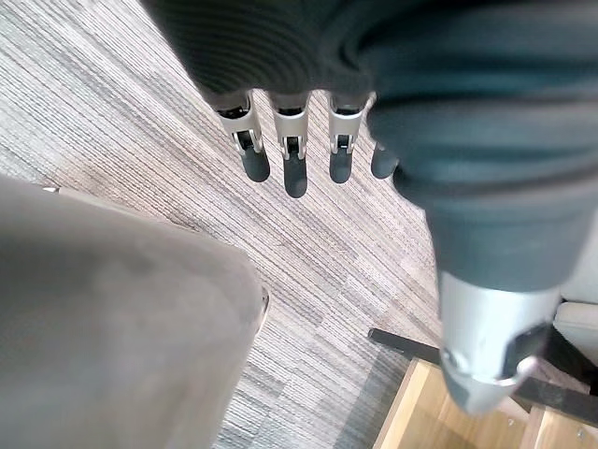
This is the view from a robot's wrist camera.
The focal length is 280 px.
### Give the depth of the point at column 43, row 79 relative to the camera.
(A) 4.9 in
(B) 7.9 in
(C) 3.0 in
(D) 12.9 in
(D) 12.9 in

### Give the depth of the point at column 337, row 130 relative to the camera.
(A) 5.1 in
(B) 8.3 in
(A) 5.1 in

### Give the depth of the point at column 205, row 188 relative to the camera.
(A) 26.0 in
(B) 15.8 in
(B) 15.8 in

### Give the depth of the point at column 541, row 224 relative to the camera.
(A) 1.3 in
(B) 1.8 in
(B) 1.8 in

### Give the depth of the point at column 52, row 301 relative to the camera.
(A) 3.3 in
(B) 1.1 in
(C) 1.9 in
(D) 5.8 in
(A) 3.3 in

### Give the depth of the point at column 132, row 244 relative to the camera.
(A) 10.2 in
(B) 2.2 in
(C) 4.7 in
(C) 4.7 in

